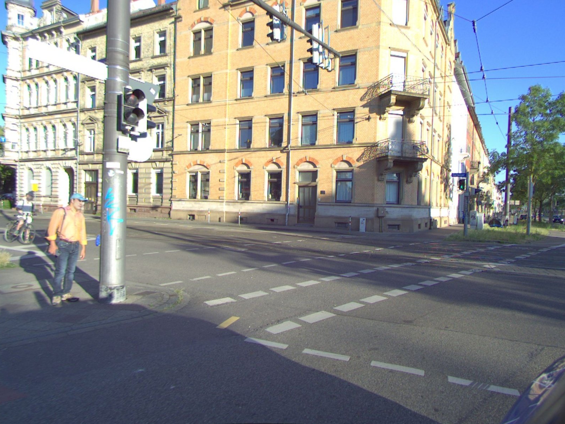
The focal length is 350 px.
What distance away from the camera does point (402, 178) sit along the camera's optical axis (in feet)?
71.1

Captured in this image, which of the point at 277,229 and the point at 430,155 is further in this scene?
the point at 430,155

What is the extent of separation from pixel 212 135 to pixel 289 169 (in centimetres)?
653

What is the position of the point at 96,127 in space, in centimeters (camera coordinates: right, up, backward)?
(-1641, 714, -2998)

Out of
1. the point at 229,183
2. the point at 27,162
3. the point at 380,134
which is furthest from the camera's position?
the point at 27,162

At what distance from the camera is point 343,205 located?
21733 mm

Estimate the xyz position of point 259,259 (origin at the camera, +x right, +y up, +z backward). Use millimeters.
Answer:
(-642, -1275, -9788)

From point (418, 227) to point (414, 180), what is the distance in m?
2.88

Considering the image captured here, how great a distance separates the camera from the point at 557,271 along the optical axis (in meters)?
9.30

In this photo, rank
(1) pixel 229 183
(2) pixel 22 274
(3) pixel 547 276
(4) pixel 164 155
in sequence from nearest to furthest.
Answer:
1. (2) pixel 22 274
2. (3) pixel 547 276
3. (1) pixel 229 183
4. (4) pixel 164 155

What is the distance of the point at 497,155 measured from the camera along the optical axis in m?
29.5

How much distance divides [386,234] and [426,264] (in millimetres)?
10401

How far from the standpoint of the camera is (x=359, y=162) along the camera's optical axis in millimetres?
21328

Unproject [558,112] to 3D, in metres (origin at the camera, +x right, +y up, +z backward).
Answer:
(22.61, 7.86, -30.08)

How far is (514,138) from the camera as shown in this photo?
89.8ft

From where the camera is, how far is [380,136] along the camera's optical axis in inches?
824

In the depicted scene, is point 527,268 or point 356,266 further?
point 527,268

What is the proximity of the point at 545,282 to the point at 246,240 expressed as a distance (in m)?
10.0

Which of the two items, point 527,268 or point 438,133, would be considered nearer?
point 527,268

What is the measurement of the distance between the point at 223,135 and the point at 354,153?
9376mm

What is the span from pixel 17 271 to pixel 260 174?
1740cm

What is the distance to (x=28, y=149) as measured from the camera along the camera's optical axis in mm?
33611

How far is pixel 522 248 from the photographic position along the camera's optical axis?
14.9 m
